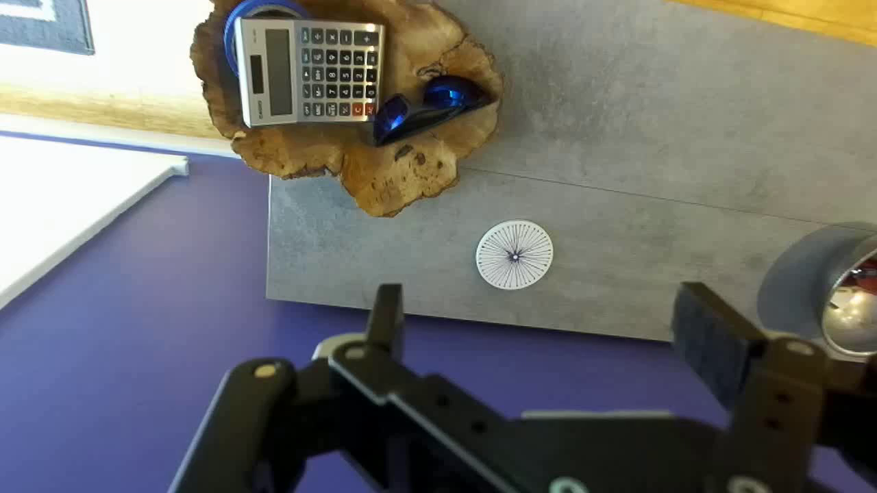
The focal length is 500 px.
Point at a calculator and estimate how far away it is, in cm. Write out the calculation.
Location: (309, 60)
Endpoints: (238, 72), (381, 72)
Size in the image = 381 - 238 = 143 px
True size ~ 14.2 cm
Depth = focal length * true size / size in the image = 500 * 14.2 / 143 = 49.7 cm
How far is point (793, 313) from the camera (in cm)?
77.1
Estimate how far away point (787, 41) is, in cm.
58.5
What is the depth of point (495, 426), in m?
0.085
